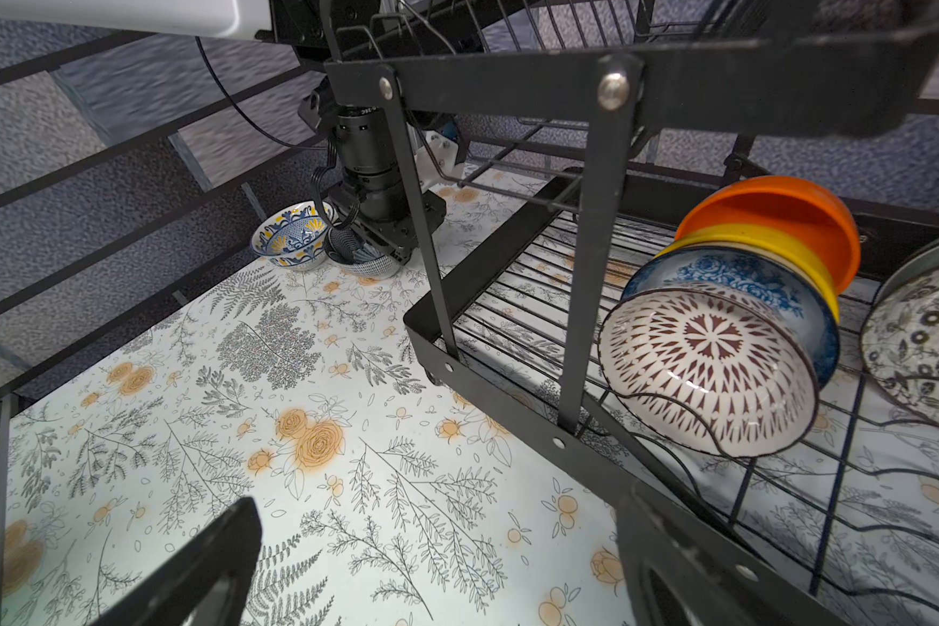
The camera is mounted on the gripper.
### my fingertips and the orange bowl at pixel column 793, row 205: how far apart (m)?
0.318

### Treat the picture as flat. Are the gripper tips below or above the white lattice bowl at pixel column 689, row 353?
below

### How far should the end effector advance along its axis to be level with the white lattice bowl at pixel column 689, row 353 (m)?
0.164

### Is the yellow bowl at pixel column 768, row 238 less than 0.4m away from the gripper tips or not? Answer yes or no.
yes

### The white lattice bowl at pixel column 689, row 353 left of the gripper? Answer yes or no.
no

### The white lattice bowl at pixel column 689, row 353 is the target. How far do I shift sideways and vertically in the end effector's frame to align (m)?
right by 0.186 / down by 0.058

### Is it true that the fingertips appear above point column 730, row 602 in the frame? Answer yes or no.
yes

